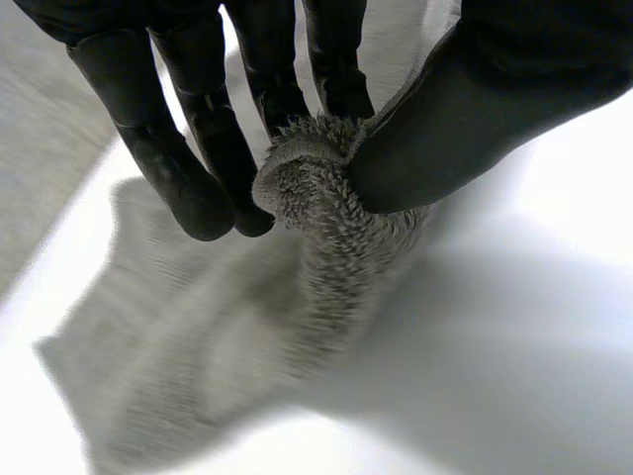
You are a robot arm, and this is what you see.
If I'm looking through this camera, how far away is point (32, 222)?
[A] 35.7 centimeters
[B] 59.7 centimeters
B

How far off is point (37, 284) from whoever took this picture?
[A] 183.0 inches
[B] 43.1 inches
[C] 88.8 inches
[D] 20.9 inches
D

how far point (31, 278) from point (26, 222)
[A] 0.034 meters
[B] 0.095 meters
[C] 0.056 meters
B

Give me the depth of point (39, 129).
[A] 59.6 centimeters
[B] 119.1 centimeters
A

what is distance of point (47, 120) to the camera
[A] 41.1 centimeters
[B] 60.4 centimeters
B

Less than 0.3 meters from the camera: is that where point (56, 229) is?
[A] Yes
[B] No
B

